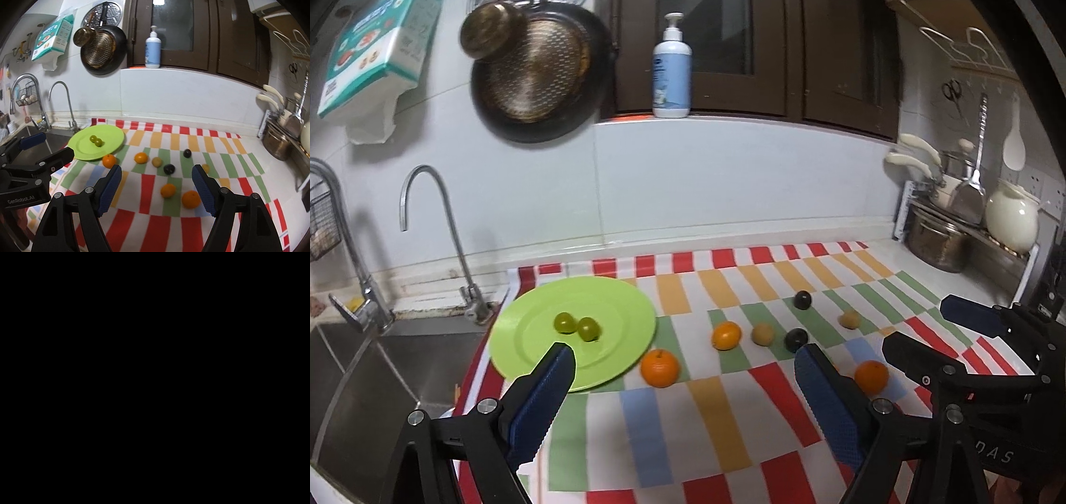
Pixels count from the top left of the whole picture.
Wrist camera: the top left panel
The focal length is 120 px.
Say the depth of the striped cloth located at (151, 223). (in cm) Use a full sentence.
The camera is 18.3 centimeters from the striped cloth located at (151, 223).
What's the extra depth of the surface at (206, 53) beyond the surface at (143, 214)? (in cm) Tell me briefly.
20.6 centimeters more distance.
Compute the depth of the surface at (204, 57) in camera coordinates. (in cm) Tell me briefly.
Looks like 41.6 centimeters.
Which is nearer to the camera, would you say: the surface at (178, 213) or the surface at (66, 124)? Tell me briefly.
The surface at (178, 213), by the look of it.
Camera-to-surface at (126, 190) range? (in cm) Tell me briefly.
Approximately 24.9 centimeters.
What's the depth to the surface at (239, 50)? (in cm) Tell me briefly.
About 35.9 centimeters.
Next, the distance between the striped cloth located at (151, 223) and the surface at (204, 57). (in cm) Tell me briefly.
Looks like 59.7 centimeters.
